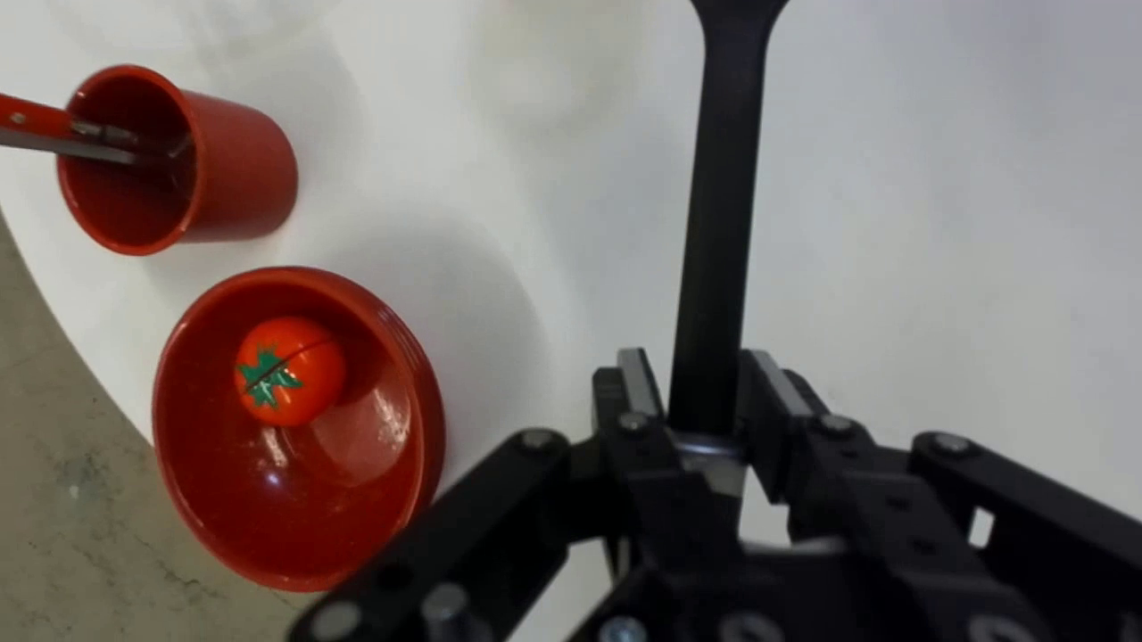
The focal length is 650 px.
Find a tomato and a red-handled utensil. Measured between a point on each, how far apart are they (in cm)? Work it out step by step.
Tomato: at (291, 370), depth ≈ 32.1 cm
Red-handled utensil: at (35, 121), depth ≈ 29.6 cm
Difference across the image ≈ 15.5 cm
Depth difference = 32.1 - 29.6 = 2.5 cm
Total distance = sqrt(difference across the image^2 + depth difference^2) = sqrt(15.5^2 + 2.5^2) = 15.7 cm
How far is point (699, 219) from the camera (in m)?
0.156
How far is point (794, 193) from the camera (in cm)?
31.8
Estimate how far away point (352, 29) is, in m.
0.370
